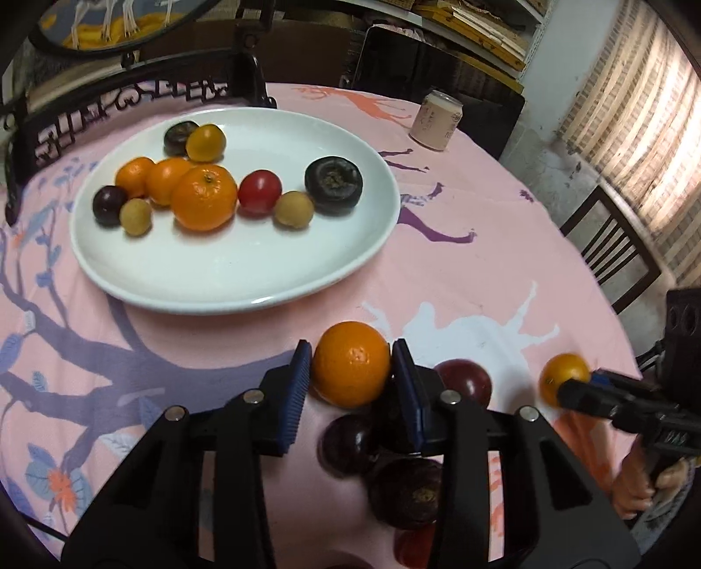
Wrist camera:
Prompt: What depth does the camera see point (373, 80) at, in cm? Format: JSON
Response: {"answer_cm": 207.7}

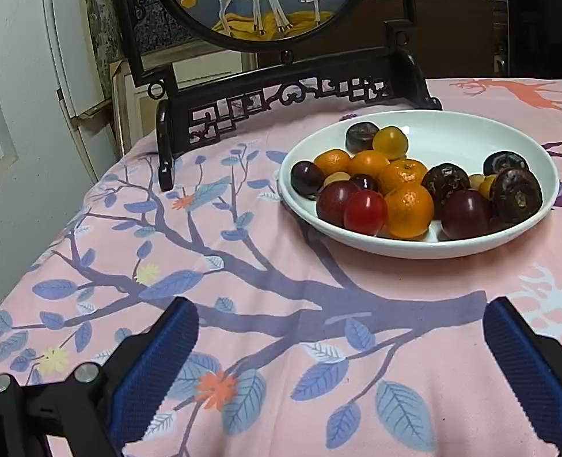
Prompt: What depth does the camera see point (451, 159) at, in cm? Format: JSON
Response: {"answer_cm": 33.6}

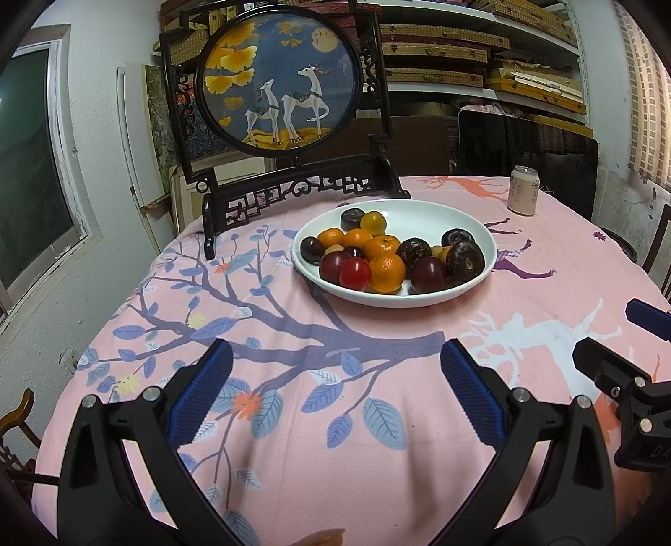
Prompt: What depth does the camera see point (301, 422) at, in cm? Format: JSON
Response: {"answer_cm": 16.2}

